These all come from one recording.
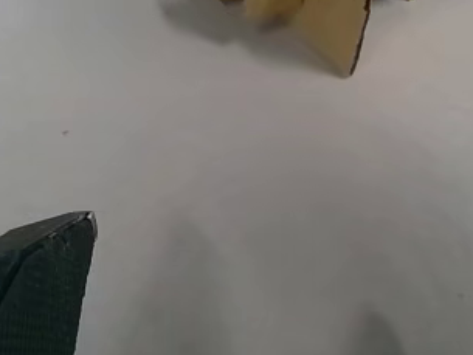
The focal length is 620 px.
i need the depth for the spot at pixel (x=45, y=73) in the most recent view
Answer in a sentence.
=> Measured from the camera, the spot at pixel (x=45, y=73) in the most recent view is 16.0 cm away.
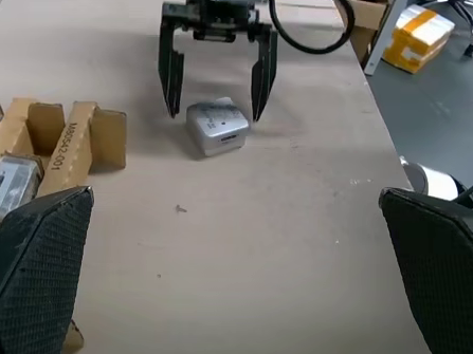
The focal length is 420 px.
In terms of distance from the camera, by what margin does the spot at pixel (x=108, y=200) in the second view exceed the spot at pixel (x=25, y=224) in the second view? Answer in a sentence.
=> The range offset of the spot at pixel (x=108, y=200) in the second view beyond the spot at pixel (x=25, y=224) in the second view is 20.8 cm.
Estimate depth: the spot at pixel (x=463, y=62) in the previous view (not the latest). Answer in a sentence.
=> The spot at pixel (x=463, y=62) in the previous view (not the latest) lies at roughly 18.1 cm from the camera.
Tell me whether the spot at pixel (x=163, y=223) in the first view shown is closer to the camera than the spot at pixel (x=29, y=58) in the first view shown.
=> yes
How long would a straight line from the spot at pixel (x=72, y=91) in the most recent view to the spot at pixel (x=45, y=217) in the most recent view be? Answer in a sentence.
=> As the crow flies, the spot at pixel (x=72, y=91) in the most recent view to the spot at pixel (x=45, y=217) in the most recent view is 29.9 cm.
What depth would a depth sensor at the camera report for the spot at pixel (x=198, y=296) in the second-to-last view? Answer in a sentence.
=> From the lens, the spot at pixel (x=198, y=296) in the second-to-last view is about 11.9 cm away.
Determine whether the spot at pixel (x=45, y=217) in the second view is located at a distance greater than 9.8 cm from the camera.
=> no
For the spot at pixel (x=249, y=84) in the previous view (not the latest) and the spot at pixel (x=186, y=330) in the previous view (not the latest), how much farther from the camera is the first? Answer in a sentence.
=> From the camera, the spot at pixel (x=249, y=84) in the previous view (not the latest) is more distant than the spot at pixel (x=186, y=330) in the previous view (not the latest) by 5.1 cm.
